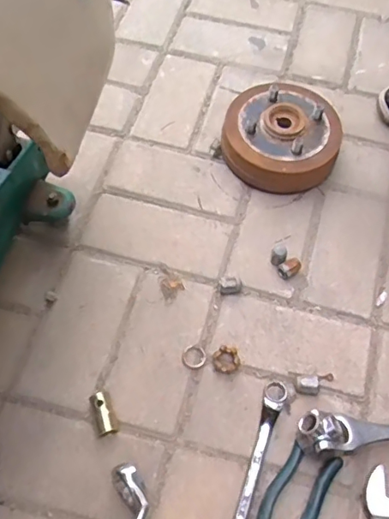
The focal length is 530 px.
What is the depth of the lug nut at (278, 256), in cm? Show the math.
Edge pixels: (277, 243), (277, 266)
Actual span ≈ 3.0 cm
Span in the image = 266 - 243 = 23 px
Distance from the camera = focal length × actual span / span in the image = 530 × 3.0 / 23 = 69.1 cm
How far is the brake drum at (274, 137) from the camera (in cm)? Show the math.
Edge pixels: (220, 137), (342, 137)
Actual span ≈ 17.6 cm
Span in the image = 342 - 220 = 122 px
Distance from the camera = focal length × actual span / span in the image = 530 × 17.6 / 122 = 76.5 cm
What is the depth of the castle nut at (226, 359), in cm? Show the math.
Edge pixels: (211, 359), (240, 359)
Actual span ≈ 3.4 cm
Span in the image = 240 - 211 = 29 px
Distance from the camera = focal length × actual span / span in the image = 530 × 3.4 / 29 = 62.1 cm
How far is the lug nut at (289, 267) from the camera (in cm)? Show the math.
Edge pixels: (279, 275), (300, 261)
Actual span ≈ 3.3 cm
Span in the image = √((300 - 279)² + (275 - 261)²) = 25 px
Distance from the camera = focal length × actual span / span in the image = 530 × 3.3 / 25 = 70.0 cm
